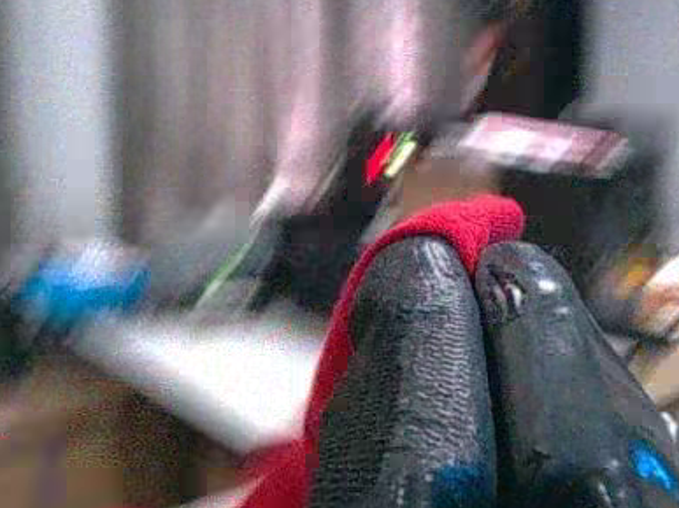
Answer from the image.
- Estimate the camera's range to the point at (x=521, y=298). (in cm) Round it.
= 7
- Distance of the point at (x=557, y=326) from the lens, in cm? Round it.
= 7
- is the point at (x=464, y=400) further away than 20 centimeters from cam
= No
- Give me the range from the camera to the point at (x=386, y=375). (in cm) Round it.
= 7
- What's the distance to the point at (x=367, y=288) from the camera position, in cm? Round it.
= 8
- Please tell me the depth of the point at (x=464, y=331) as seen from the camera. (in cm) Round it.
= 7
- What distance separates the point at (x=344, y=438) from the camera, in cm? Round it.
= 6
